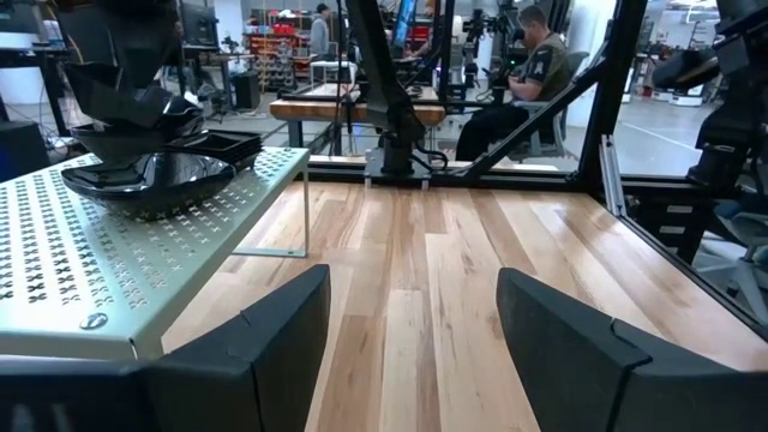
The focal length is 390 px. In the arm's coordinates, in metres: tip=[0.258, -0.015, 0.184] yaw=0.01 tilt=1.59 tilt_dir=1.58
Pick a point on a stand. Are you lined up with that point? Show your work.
Stand: pixel (72, 276)
Where the gripper would land if it went straight down: below the picture
Error right in the picture ≈ -0.168 m
Error up in the picture ≈ 0.077 m
Picture right, in the arm's axes = (cos(yaw), sin(yaw)) = (cos(0.01), sin(0.01)) = (1.000, 0.010)
Picture up, in the arm's axes = (-sin(yaw), cos(yaw)) = (-0.010, 1.000)
Move = error right · picture right + error up · picture up = -0.168 · (1.000, 0.010) + 0.077 · (-0.010, 1.000) = (-0.169, 0.075) m
Target = tip + move = (0.258, -0.015) + (-0.169, 0.075) = (0.089, 0.060) m
Length of the move = √((-0.169)² + 0.075²) = 0.185 m
Lined up (within 0.02 m)? 0.185 ≥ 0.02, so no
